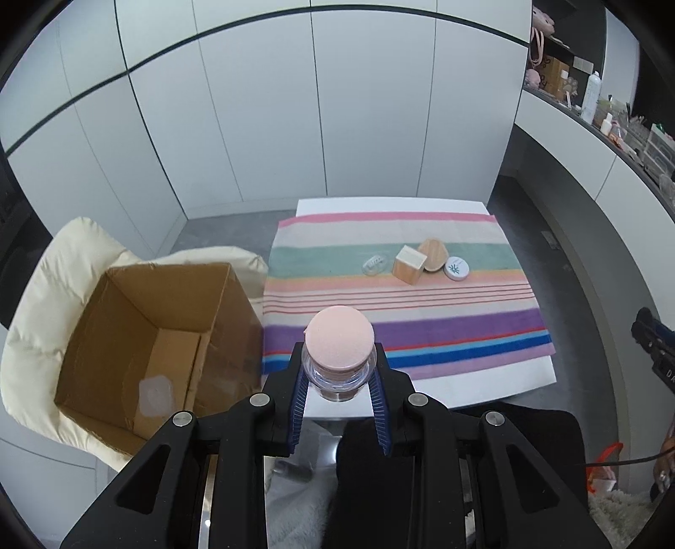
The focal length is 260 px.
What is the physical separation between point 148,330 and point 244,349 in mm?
308

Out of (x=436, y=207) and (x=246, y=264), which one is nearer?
(x=246, y=264)

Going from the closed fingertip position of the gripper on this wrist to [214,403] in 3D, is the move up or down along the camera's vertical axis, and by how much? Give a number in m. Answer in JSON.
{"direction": "down", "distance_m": 0.103}

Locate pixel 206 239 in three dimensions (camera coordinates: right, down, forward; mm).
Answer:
(-712, -255, 1297)

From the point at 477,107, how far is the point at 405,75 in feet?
1.157

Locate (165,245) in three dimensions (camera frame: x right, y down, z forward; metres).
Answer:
(-0.960, -0.227, 1.227)

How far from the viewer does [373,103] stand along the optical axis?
877 mm

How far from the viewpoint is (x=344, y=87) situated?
0.822m

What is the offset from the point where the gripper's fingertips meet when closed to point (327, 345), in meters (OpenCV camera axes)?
(-0.002, -0.015, -0.046)

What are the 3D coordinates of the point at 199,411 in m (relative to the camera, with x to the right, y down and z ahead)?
(-0.144, 0.132, 0.224)

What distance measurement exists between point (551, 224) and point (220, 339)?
6.266 feet

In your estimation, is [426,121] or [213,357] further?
[426,121]

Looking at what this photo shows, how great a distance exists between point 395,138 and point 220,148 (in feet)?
2.720

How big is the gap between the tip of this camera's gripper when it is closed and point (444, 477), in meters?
0.091

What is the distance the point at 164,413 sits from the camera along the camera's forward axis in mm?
370

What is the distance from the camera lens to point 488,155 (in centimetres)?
99.9

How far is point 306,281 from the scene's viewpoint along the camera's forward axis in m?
0.522

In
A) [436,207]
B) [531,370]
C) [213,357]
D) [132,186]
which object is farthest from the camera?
[132,186]

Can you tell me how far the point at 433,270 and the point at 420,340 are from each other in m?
0.155

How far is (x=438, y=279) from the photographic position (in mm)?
509

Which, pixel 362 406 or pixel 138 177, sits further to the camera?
pixel 138 177

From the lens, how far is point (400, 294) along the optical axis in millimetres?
494

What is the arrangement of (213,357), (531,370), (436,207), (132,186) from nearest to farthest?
1. (213,357)
2. (531,370)
3. (436,207)
4. (132,186)

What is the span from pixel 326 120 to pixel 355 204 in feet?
1.918

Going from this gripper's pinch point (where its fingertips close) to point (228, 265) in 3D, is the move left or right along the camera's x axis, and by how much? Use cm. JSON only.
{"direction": "left", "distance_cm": 14.2}

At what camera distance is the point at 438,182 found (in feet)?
3.862

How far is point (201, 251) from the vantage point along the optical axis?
1.610 ft
